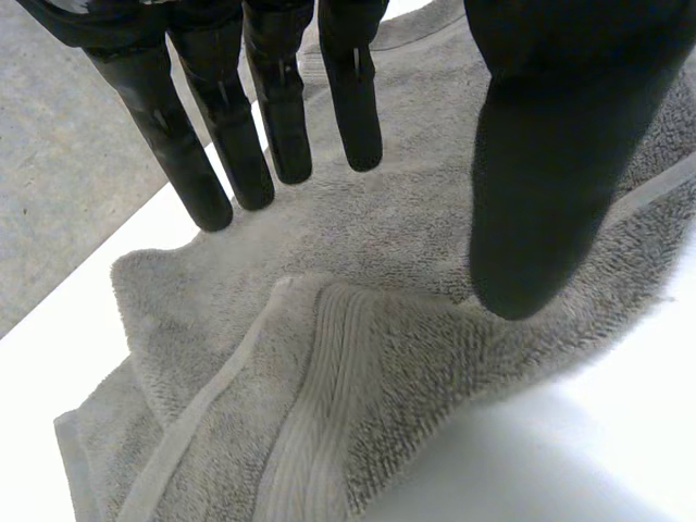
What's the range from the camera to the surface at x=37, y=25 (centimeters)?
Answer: 55
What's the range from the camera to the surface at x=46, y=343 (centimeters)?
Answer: 52
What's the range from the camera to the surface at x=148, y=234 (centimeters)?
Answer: 59
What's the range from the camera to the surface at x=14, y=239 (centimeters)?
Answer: 58
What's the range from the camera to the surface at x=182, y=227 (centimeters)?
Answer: 55
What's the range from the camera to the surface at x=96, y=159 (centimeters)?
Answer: 62
